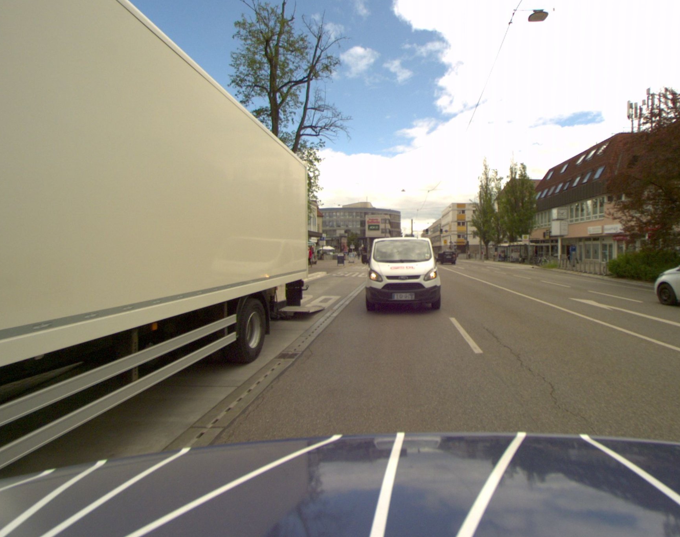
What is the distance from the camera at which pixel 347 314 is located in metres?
9.88

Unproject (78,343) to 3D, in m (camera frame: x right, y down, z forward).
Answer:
(-1.66, 0.48, 2.68)

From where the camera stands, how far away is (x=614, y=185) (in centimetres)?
1418

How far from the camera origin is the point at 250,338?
5.68m

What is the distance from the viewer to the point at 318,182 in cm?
2104

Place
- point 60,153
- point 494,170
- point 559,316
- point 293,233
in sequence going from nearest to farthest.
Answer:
point 60,153
point 293,233
point 559,316
point 494,170

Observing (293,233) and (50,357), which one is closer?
(50,357)

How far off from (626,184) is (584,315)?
436 inches

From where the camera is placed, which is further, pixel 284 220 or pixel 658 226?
pixel 658 226

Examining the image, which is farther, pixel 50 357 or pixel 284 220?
pixel 284 220

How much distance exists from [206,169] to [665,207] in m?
20.5

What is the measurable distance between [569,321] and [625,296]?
258 inches

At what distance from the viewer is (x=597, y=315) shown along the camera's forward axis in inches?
319

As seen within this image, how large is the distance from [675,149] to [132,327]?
17.0m

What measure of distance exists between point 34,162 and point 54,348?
109cm

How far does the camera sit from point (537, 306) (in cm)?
947

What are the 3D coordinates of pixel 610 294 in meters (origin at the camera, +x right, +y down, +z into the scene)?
(10.34, 1.02, 12.17)

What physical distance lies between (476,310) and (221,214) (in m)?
7.34

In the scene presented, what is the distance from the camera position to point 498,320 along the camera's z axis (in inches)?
316

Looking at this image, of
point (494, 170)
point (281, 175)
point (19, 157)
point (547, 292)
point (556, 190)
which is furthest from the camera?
point (494, 170)

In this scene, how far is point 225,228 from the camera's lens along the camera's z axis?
451cm

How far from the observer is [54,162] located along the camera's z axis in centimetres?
248

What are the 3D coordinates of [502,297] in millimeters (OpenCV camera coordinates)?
(5739, 1018, 11778)
